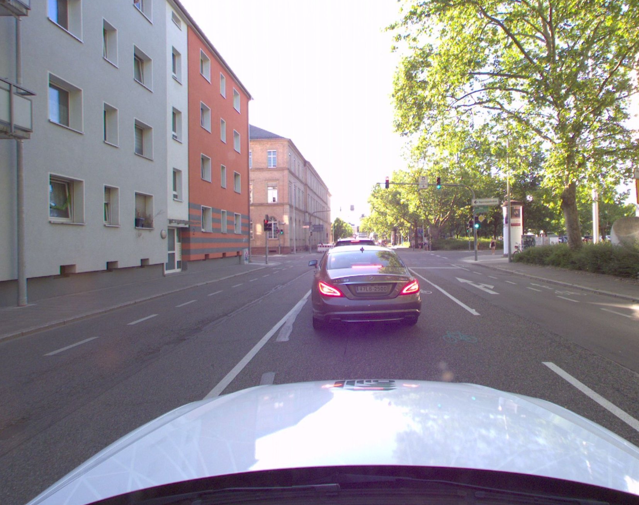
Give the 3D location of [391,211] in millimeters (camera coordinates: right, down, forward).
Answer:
(13712, -7552, 68519)

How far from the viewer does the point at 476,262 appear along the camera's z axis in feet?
79.3

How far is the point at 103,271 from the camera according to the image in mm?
13610

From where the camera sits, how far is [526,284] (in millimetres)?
12154

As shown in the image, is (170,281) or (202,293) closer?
(202,293)

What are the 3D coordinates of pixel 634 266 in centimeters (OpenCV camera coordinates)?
(1009, 43, 1098)

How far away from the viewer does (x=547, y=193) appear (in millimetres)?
16553

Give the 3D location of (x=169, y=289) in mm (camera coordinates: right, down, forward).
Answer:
(-4982, 1184, 13314)

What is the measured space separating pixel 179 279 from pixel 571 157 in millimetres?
17715

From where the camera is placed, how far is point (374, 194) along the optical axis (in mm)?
69081

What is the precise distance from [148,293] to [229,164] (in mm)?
14065

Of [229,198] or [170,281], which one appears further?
[229,198]

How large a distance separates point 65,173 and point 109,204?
2404 millimetres

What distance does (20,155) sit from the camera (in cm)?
986

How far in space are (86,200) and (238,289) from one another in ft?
17.4

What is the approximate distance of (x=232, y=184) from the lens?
24943mm

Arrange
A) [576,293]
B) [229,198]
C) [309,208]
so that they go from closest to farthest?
1. [576,293]
2. [229,198]
3. [309,208]

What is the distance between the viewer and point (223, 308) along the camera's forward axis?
9.47 meters

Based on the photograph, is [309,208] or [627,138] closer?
[627,138]

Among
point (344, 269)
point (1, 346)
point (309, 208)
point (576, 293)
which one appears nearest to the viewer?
point (344, 269)

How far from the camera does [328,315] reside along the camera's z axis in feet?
19.3

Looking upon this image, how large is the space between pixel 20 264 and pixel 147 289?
3.56 m

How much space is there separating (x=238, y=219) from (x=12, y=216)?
16863mm
